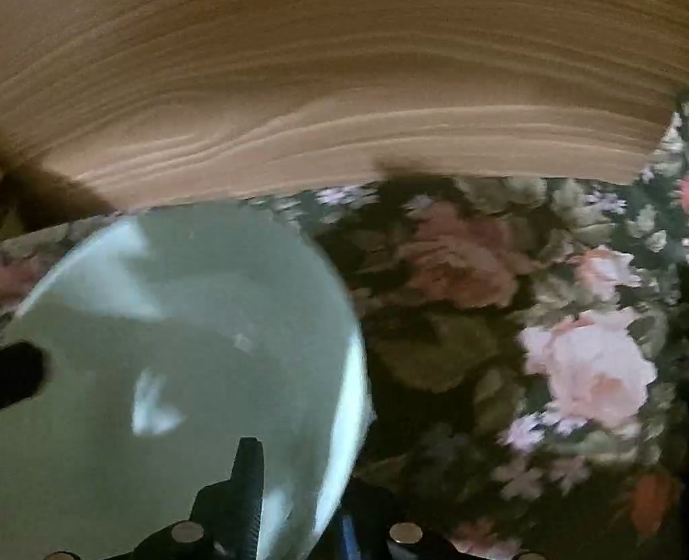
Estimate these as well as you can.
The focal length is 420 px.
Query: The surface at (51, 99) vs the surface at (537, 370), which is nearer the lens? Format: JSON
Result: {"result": "surface at (537, 370)"}
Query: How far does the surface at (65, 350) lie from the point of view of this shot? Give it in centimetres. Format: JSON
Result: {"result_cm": 14.2}
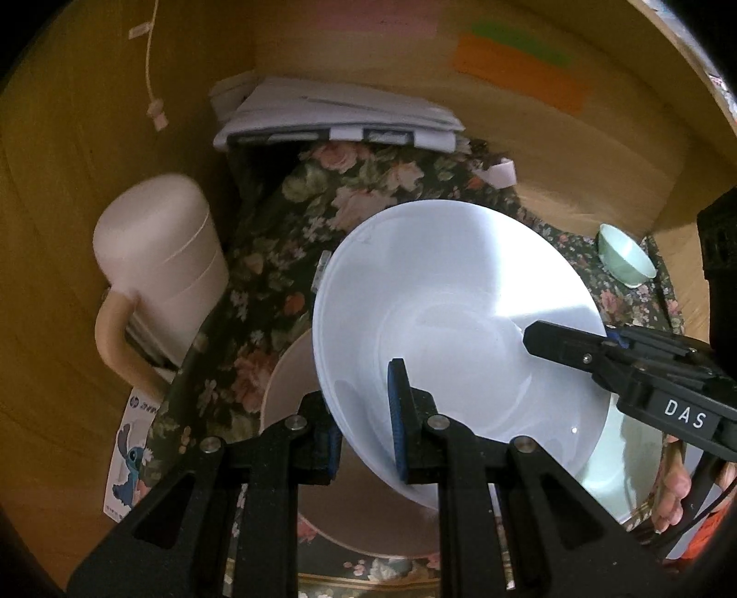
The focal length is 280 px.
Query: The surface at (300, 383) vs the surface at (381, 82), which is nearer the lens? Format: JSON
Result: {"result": "surface at (300, 383)"}
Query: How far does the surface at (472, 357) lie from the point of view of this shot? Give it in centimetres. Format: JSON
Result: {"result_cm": 13.9}
